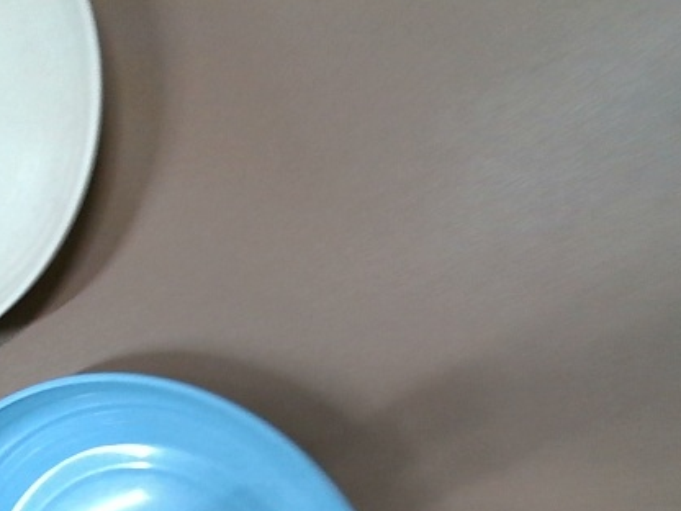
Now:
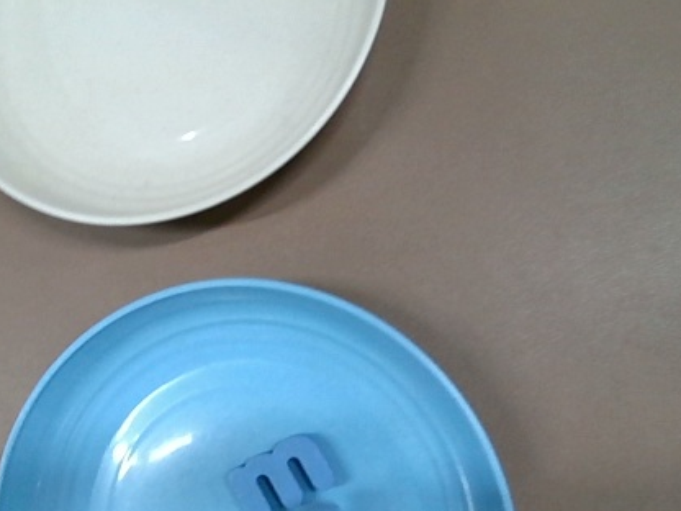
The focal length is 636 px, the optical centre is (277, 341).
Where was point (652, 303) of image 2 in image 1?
[459, 281]
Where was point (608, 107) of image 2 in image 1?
[360, 96]
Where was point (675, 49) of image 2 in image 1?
[407, 19]
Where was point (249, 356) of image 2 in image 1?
[95, 444]
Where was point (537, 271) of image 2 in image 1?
[342, 280]
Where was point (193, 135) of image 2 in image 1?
out of view
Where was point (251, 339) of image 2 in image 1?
[90, 428]
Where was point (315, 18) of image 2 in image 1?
[56, 87]
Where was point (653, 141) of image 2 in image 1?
[414, 118]
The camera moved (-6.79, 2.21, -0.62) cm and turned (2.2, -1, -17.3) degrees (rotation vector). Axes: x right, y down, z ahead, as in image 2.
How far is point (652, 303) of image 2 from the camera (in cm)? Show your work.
Same point in image 1: (459, 281)
Lens distortion: small
Without the rotation = (459, 281) rotated by (-2.2, 1, 17.3) degrees = (477, 364)
Disparity in x = 477 - 652 = -175 px
Pixels from centre = 477 - 277 = 200 px
Depth = (focal length * move right - pixels from centre * move ahead) / disparity = (636 * (-6.79) - 200 * (-0.62)) / (-175) = (-4318.44 - (-124)) / (-175) = -4194.44 / (-175) = 24.0 cm
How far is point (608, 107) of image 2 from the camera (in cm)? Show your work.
Same point in image 1: (360, 96)
Lens distortion: small
Without the rotation = (360, 96) rotated by (-2.2, 1, 17.3) degrees = (435, 159)
Disparity in x = 435 - 608 = -173 px
Pixels from centre = 435 - 277 = 158 px
Depth = (focal length * move right - pixels from centre * move ahead) / disparity = (636 * (-6.79) - 158 * (-0.62)) / (-173) = (-4318.44 - (-97.96)) / (-173) = -4220.48 / (-173) = 24.4 cm
